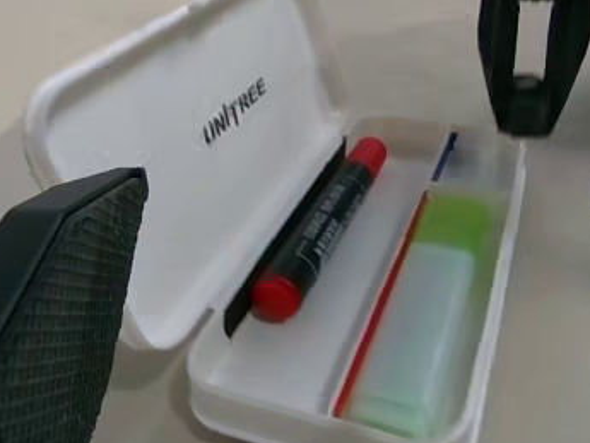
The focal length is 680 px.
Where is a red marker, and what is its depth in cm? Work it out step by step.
Pixel: (312, 230)
Endpoints: (304, 218), (337, 242)
Size in the image = √((337 − 304)² + (242 − 218)²) = 41 px
Physical size ≈ 1.6 cm
Depth = focal length × physical size ÷ size in the image = 680 × 1.6 ÷ 41 = 26.5 cm
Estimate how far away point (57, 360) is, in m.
0.070
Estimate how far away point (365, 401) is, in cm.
20.4
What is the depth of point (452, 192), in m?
0.296
